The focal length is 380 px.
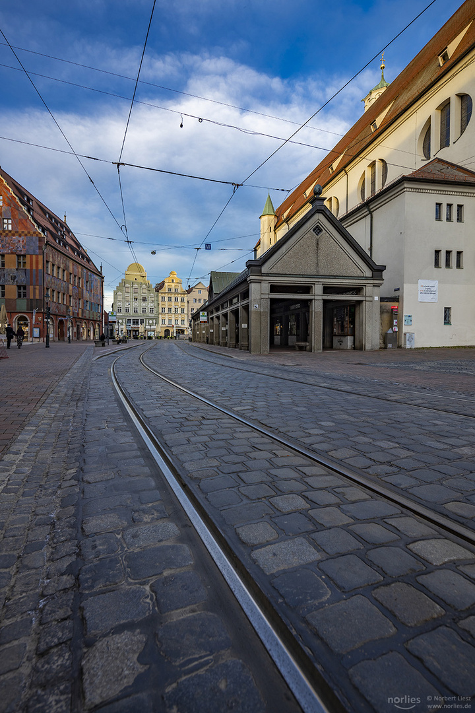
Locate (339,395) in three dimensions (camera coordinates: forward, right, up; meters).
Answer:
(7.36, 1.96, -0.76)

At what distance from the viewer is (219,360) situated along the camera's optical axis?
18.3 m

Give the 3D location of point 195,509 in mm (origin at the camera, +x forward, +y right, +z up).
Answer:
(2547, -279, -1023)

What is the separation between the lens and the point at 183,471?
3.25 m

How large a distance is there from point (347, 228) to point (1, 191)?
1404 inches

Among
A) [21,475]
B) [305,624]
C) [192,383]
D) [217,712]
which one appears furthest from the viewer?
[192,383]

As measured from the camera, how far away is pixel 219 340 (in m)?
37.0

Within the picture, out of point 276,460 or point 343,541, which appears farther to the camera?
point 276,460

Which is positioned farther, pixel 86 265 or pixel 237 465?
pixel 86 265

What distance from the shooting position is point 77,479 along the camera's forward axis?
3117mm

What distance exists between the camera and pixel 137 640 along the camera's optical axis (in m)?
1.47

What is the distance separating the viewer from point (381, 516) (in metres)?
2.44

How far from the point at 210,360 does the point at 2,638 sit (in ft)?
54.3

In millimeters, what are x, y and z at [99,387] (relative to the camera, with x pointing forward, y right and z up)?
(8414, -3031, -690)

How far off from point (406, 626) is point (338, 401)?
5.27m

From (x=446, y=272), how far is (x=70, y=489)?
2915 centimetres

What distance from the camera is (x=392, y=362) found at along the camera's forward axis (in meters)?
15.6

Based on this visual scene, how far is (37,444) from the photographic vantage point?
4.16 meters

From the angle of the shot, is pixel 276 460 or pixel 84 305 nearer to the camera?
pixel 276 460

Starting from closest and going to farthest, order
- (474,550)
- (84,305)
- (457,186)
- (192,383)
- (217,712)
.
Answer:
(217,712) < (474,550) < (192,383) < (457,186) < (84,305)

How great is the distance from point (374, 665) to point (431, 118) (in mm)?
37066

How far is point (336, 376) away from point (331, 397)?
150 inches

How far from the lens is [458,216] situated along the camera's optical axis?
1045 inches
